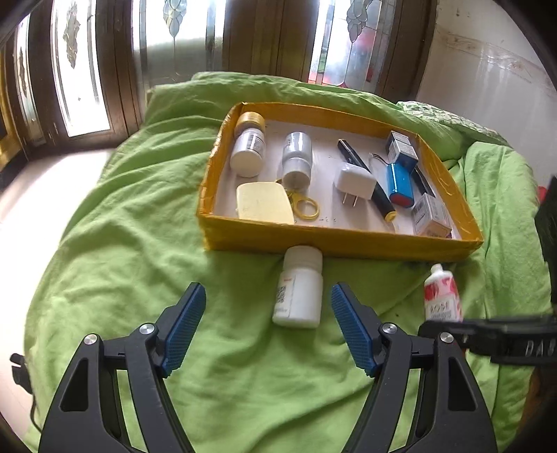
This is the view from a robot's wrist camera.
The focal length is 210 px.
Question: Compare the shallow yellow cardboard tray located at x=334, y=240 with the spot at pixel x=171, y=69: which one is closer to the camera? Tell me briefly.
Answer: The shallow yellow cardboard tray located at x=334, y=240, by the look of it.

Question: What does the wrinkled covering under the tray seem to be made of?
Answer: Fabric

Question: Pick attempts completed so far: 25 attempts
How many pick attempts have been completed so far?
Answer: So far, 25 attempts have been completed.

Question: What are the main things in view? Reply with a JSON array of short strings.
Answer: ["shallow yellow-edged tray", "green cloth", "white cylinder", "white and red bottle", "small items in the tray", "black robot grippers"]

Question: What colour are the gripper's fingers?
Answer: The gripper's fingers are black.

